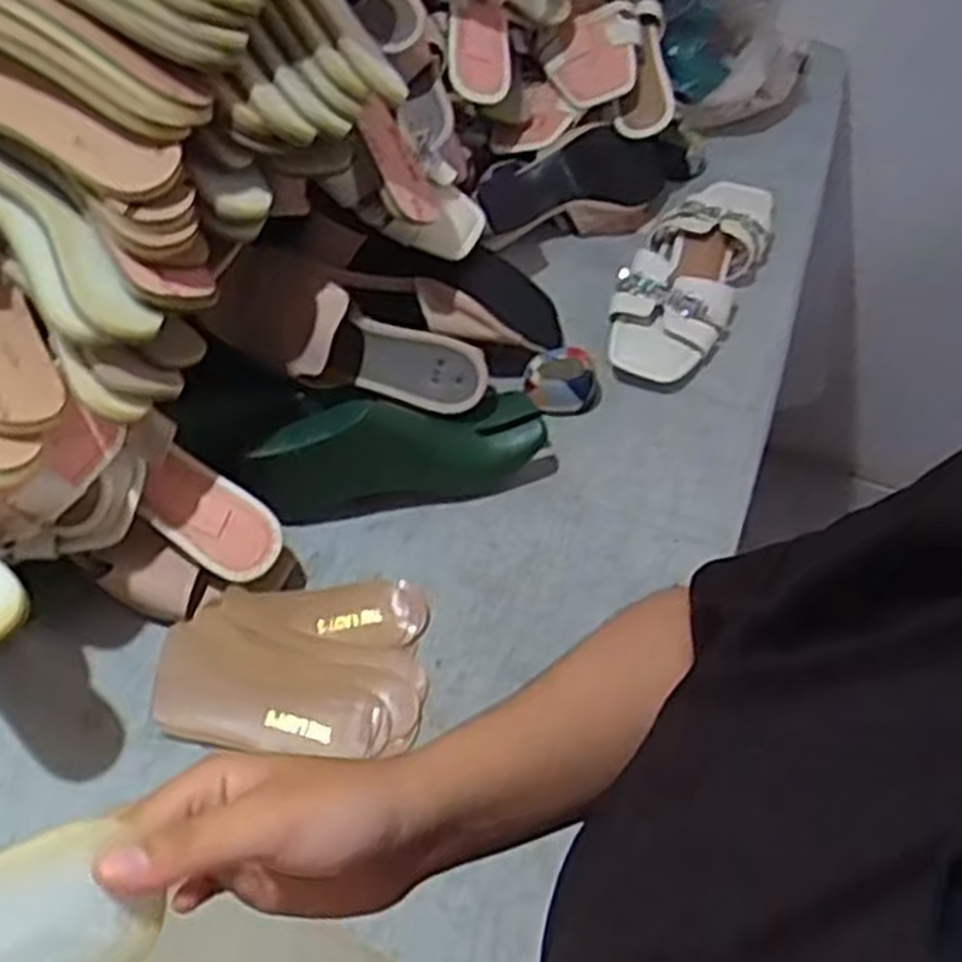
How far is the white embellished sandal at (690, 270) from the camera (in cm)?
90.6
